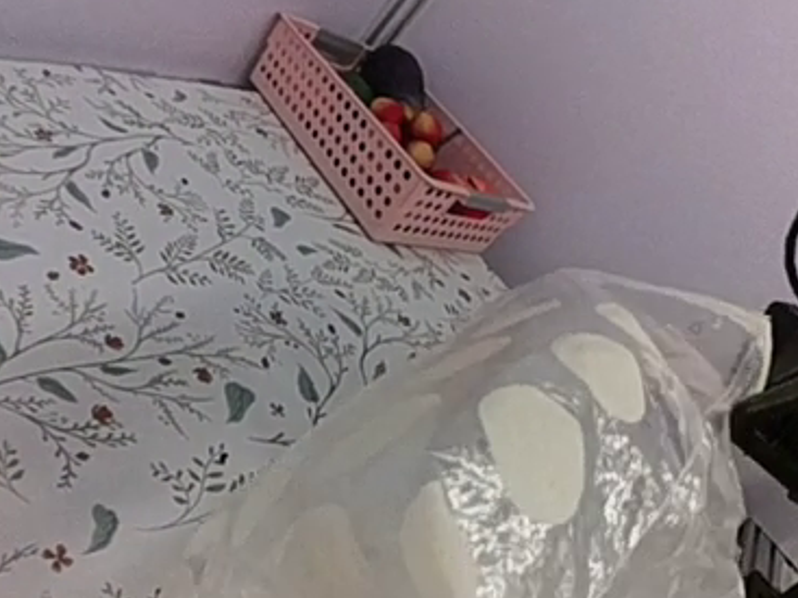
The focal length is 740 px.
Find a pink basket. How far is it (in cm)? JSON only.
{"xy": [407, 207], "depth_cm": 65.6}
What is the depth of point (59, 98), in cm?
49.8
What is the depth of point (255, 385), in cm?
43.2
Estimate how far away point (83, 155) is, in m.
0.47
